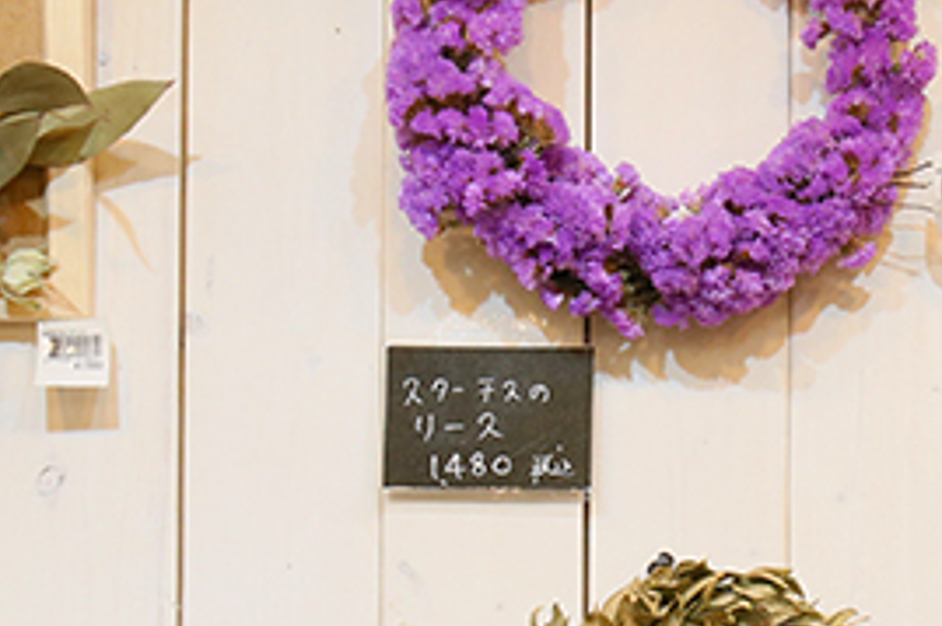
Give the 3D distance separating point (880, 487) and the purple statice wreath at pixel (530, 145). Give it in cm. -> 22.6
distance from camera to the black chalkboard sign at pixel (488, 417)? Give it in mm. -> 868
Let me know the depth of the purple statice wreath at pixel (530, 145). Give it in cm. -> 83.7
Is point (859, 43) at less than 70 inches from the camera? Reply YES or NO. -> YES
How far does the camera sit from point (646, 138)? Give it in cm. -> 88.3
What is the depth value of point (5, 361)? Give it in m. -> 0.883
